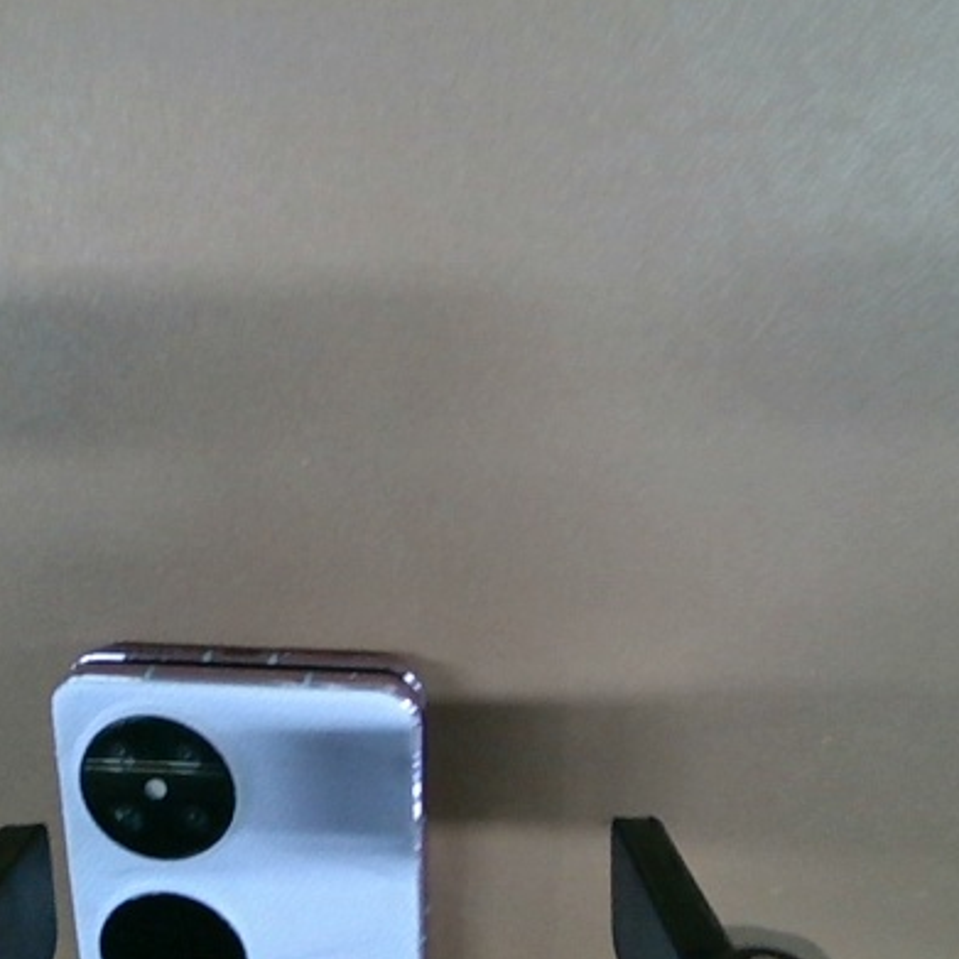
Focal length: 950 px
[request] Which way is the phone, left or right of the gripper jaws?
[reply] left
